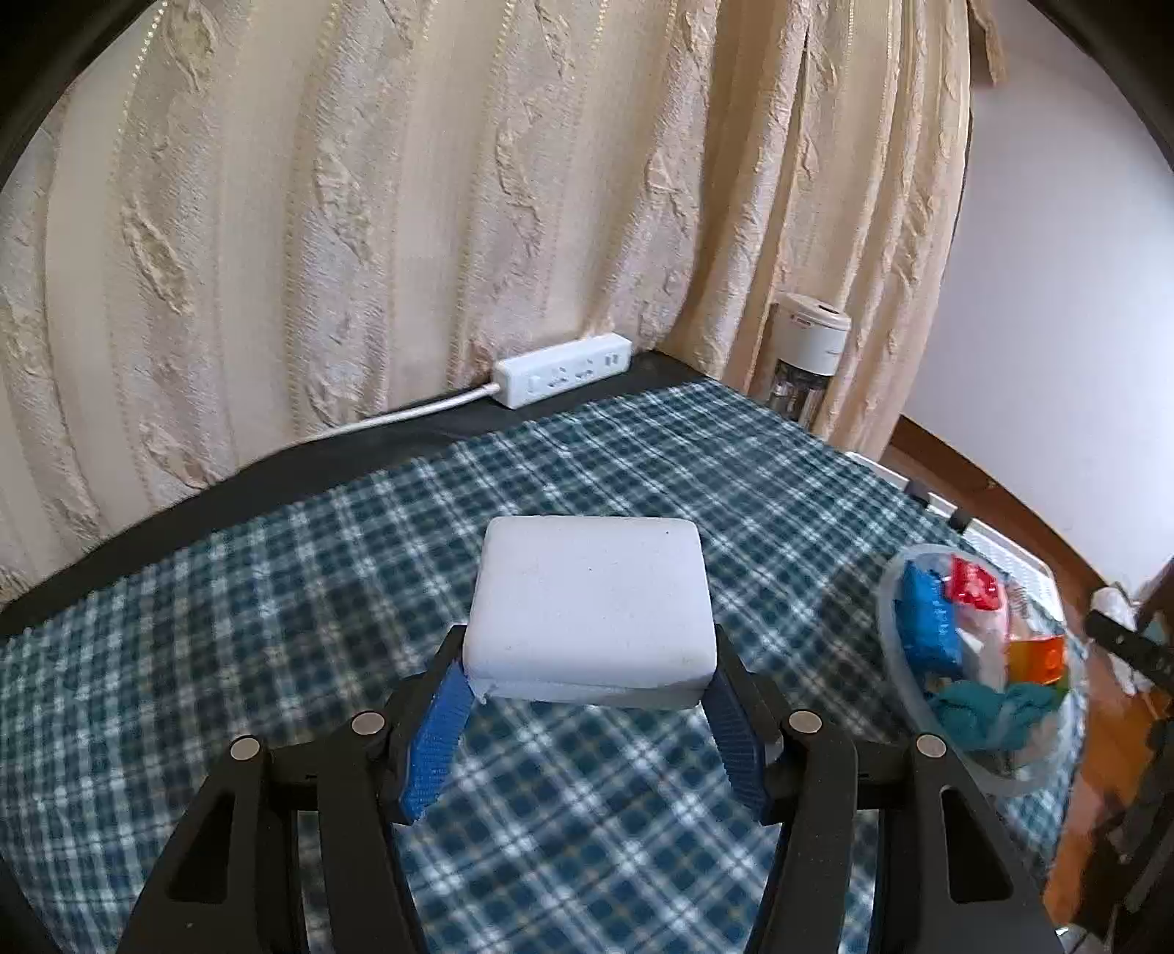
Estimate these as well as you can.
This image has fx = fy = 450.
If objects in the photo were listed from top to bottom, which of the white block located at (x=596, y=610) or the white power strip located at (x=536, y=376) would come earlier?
the white power strip

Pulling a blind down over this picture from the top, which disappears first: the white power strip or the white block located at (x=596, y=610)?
the white power strip

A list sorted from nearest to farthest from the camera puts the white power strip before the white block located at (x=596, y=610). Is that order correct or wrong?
wrong

